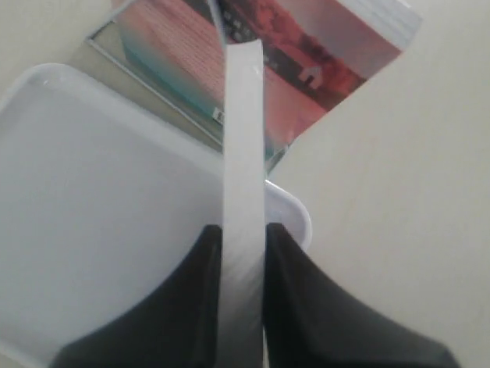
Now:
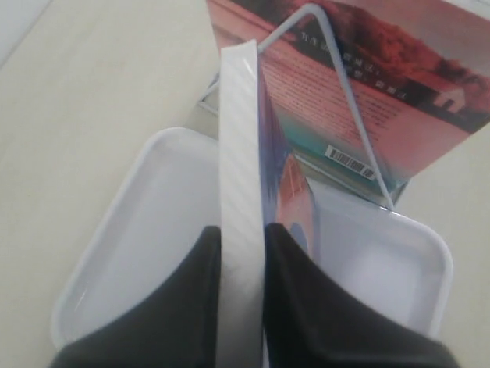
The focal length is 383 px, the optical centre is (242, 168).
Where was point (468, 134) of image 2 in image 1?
[325, 112]
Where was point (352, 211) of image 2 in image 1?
hidden
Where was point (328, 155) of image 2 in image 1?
[216, 117]
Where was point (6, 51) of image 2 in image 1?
out of view
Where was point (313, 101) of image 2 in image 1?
[200, 59]
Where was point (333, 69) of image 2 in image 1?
[214, 27]
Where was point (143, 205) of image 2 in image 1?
[7, 143]
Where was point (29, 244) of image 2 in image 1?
out of view
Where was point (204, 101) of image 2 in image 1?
[93, 38]
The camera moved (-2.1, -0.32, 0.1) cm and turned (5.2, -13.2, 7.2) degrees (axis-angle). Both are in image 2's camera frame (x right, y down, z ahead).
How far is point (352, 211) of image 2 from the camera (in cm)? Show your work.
Same point in image 1: hidden, so can't triangulate
Depth by eye: about 30.4 cm
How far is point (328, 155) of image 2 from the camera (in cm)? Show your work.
Same point in image 1: (216, 117)
Lens distortion: small
Without the rotation = (216, 117) rotated by (-5.2, 13.2, -7.2) degrees = (300, 150)
Disparity in x = 300 - 328 = -28 px
Pixels from centre = 300 - 242 = 58 px
Depth = (focal length * move right - pixels from centre * move ahead) / disparity = (383 * (-2.1) - 58 * 0.1) / (-28) = (-804.3 - 5.8) / (-28) = -810.1 / (-28) = 28.9 cm
